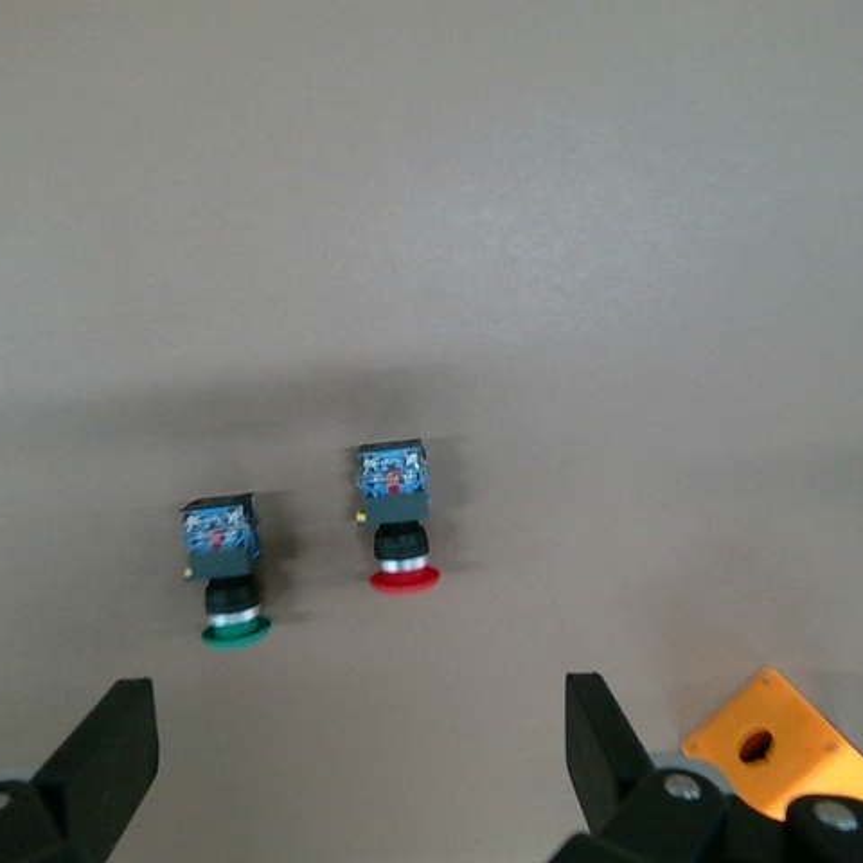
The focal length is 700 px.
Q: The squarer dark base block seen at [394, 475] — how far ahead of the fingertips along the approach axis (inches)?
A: About 7.9in
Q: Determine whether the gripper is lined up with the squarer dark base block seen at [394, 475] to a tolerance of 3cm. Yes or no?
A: Yes
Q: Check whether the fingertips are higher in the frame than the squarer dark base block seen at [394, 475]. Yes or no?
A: No
